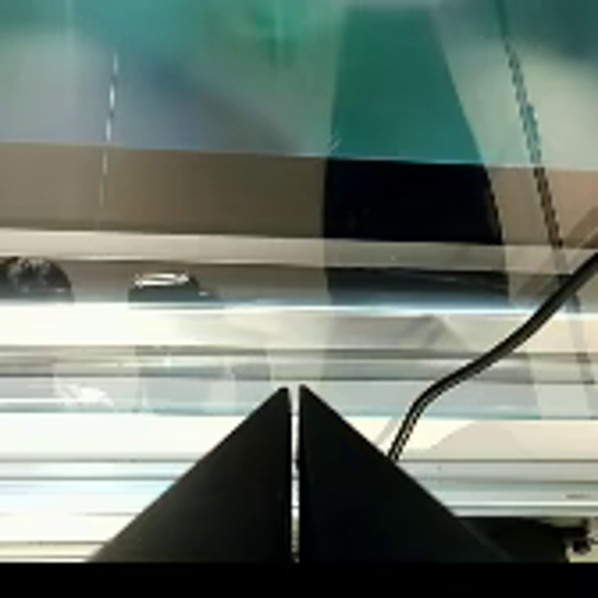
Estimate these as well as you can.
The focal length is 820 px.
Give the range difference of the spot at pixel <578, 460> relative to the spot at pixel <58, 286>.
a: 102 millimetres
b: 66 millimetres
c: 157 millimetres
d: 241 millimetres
b
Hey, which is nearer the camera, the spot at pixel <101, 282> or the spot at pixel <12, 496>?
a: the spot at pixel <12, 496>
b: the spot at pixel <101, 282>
b
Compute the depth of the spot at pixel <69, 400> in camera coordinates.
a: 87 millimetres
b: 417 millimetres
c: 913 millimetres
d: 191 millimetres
b
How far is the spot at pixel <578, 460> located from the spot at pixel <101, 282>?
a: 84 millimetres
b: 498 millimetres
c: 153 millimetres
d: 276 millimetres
d
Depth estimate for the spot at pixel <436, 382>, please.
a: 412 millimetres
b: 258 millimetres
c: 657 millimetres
a
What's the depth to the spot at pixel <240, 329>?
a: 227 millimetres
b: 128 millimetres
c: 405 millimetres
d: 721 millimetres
c
